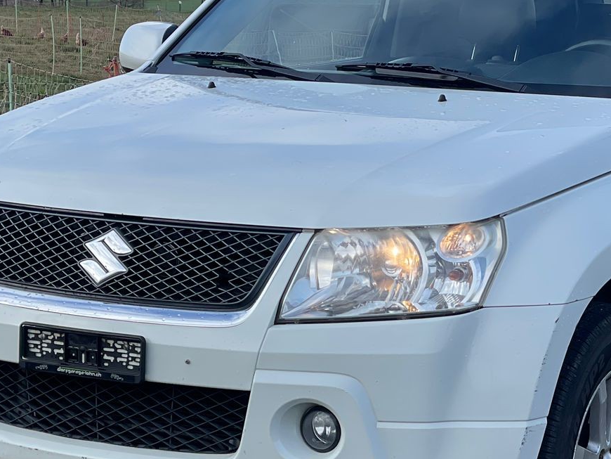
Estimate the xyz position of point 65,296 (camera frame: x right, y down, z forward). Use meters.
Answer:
(-0.56, 0.16, 3.73)

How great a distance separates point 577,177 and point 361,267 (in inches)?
24.4

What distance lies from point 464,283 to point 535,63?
4.05 feet

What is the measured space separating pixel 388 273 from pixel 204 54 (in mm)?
1739

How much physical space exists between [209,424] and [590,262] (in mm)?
967

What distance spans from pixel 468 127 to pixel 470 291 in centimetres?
60

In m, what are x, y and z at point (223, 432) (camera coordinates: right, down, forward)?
(-0.19, 0.47, 3.63)

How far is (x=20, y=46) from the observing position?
44.8 metres

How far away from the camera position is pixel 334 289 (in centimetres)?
352

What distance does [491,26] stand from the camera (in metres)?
4.72

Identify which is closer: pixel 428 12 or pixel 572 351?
pixel 572 351

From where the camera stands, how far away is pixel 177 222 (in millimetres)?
3622

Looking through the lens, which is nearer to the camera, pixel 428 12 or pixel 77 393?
pixel 77 393

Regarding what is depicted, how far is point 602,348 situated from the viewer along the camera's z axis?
3781mm

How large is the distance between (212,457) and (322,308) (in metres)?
0.44

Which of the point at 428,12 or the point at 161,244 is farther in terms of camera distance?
the point at 428,12

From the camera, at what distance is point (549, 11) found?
185 inches

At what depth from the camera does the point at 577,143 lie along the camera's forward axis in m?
3.84

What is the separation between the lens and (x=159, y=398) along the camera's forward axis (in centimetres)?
368

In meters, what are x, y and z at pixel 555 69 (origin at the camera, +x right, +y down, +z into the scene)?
(0.72, -0.46, 4.50)

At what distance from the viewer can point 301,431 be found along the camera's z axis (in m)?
3.56
